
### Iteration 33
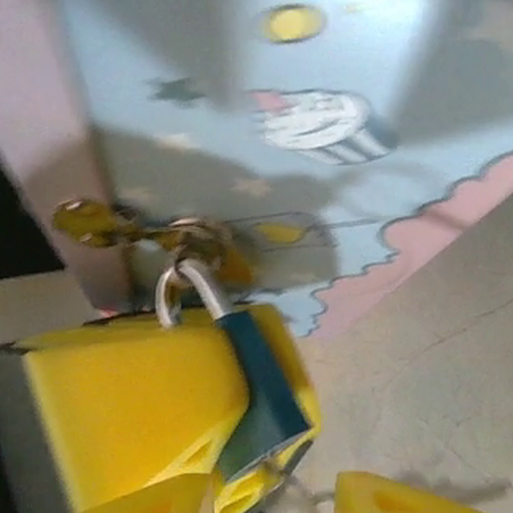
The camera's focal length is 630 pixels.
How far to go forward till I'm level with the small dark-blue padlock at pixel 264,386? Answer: 0.7 inches

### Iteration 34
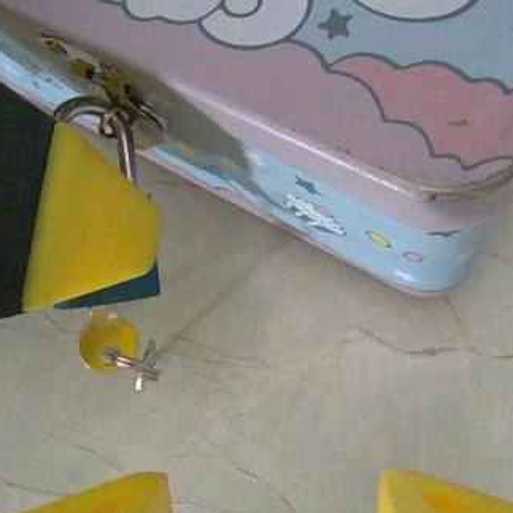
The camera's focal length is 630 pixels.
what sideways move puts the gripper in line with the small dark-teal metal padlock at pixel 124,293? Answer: Left 1.3 inches

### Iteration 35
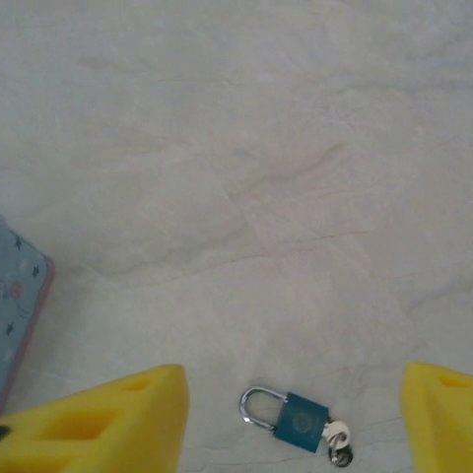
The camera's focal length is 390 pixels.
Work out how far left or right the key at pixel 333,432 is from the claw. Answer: Right 1.0 inches
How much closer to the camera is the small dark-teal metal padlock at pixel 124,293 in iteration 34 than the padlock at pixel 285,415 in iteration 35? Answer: 2.7 inches
